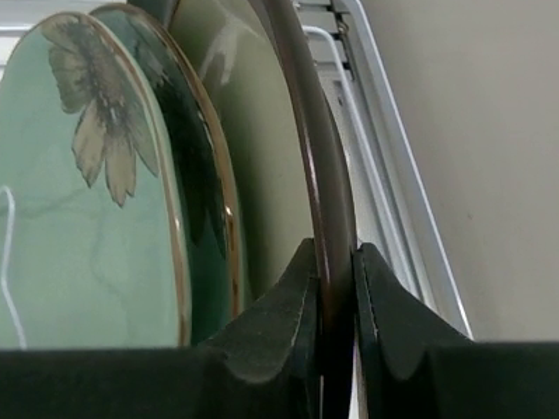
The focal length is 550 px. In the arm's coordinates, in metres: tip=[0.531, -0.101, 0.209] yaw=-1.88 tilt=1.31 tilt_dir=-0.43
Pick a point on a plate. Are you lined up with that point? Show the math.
Plate: at (74, 142)
Spot straight below the gripper: (195, 347)
Offset right in the image ≈ -0.077 m
Offset up in the image ≈ 0.064 m
Image right, in the arm's axes = (cos(yaw), sin(yaw)) = (cos(-1.88), sin(-1.88)) = (-0.304, -0.953)
Image up, in the arm's axes = (-sin(yaw), cos(yaw)) = (0.953, -0.304)
Move = offset right × image right + offset up × image up = -0.077 × (-0.304, -0.953) + 0.064 × (0.953, -0.304) = (0.084, 0.054) m
Target = tip + move = (0.531, -0.101) + (0.084, 0.054) = (0.615, -0.047) m
Distance to move = √(0.084² + 0.054²) = 0.100 m
Lined up (within 0.02 m)? 0.100 ≥ 0.02, so no
